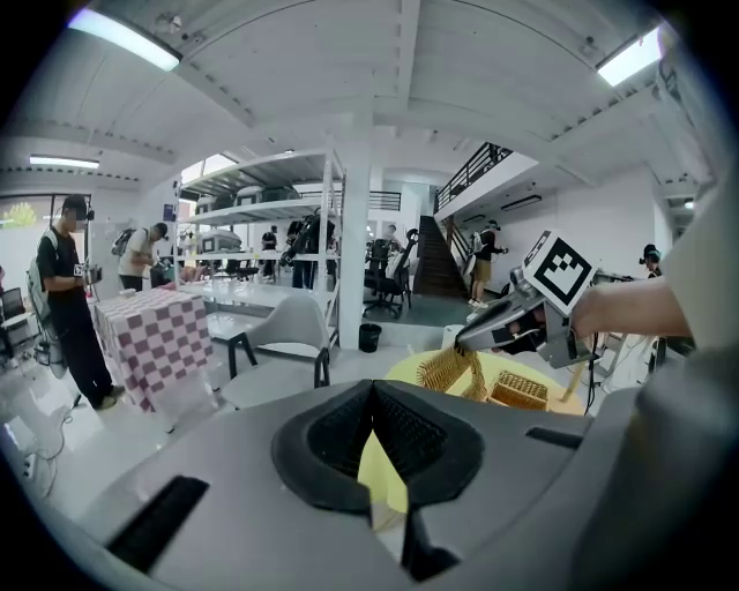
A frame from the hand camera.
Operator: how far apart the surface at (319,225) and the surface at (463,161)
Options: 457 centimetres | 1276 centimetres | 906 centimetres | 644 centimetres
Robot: 644 centimetres
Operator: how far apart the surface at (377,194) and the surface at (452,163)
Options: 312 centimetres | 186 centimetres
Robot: 312 centimetres
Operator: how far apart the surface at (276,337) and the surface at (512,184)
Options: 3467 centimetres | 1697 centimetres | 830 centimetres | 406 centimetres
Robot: 406 centimetres
